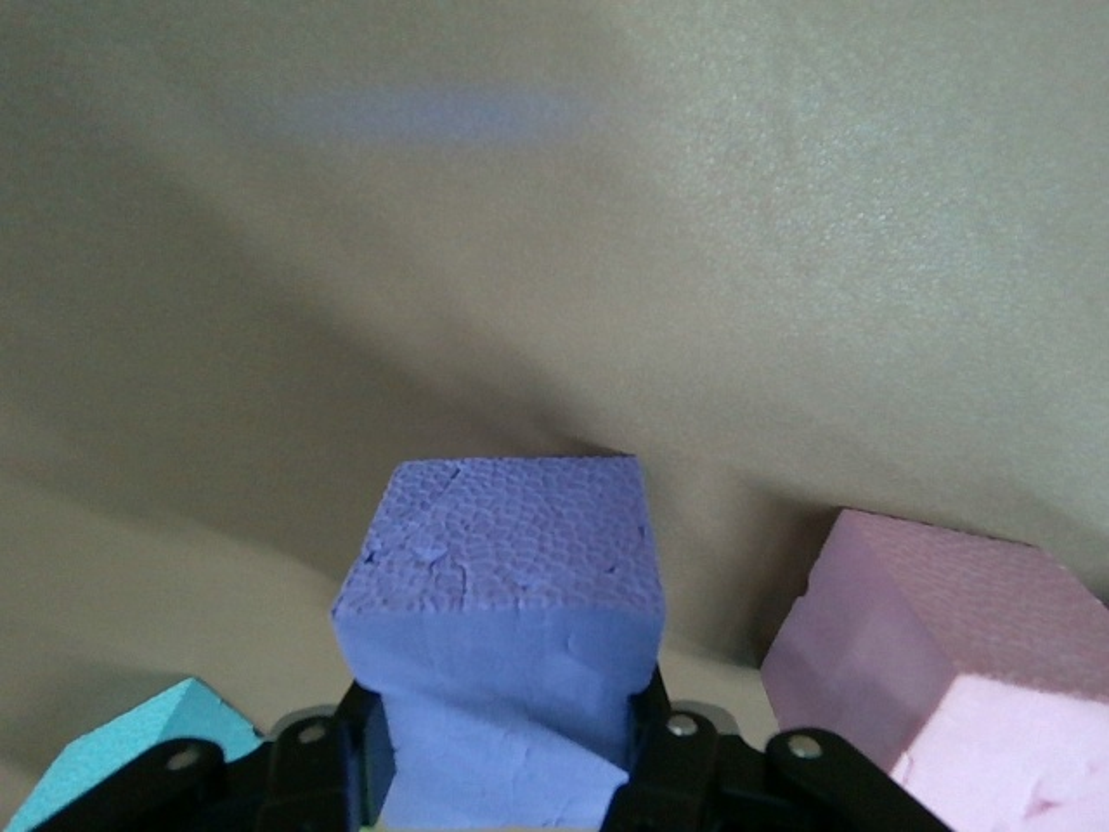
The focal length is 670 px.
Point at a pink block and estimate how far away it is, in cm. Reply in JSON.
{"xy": [945, 649], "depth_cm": 13.3}
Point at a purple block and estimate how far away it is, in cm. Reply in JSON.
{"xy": [503, 593], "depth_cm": 12.3}
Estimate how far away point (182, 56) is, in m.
0.132
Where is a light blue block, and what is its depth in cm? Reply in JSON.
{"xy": [191, 709], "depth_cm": 20.0}
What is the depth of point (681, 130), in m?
0.138
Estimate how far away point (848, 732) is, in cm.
15.3
